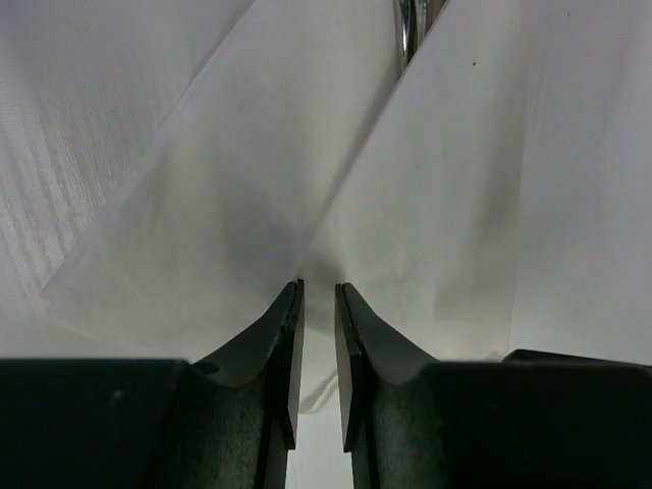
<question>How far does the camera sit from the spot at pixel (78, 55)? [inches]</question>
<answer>I'd estimate 4.1in.</answer>
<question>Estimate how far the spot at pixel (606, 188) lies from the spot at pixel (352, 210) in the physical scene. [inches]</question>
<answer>Close to 5.0in.</answer>
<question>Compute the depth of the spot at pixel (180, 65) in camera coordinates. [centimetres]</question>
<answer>Roughly 11.1cm.</answer>
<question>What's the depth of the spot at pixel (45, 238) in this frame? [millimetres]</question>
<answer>118mm or so.</answer>
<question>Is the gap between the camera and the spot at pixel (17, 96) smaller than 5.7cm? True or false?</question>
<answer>False</answer>
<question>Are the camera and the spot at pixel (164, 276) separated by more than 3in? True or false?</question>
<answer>True</answer>
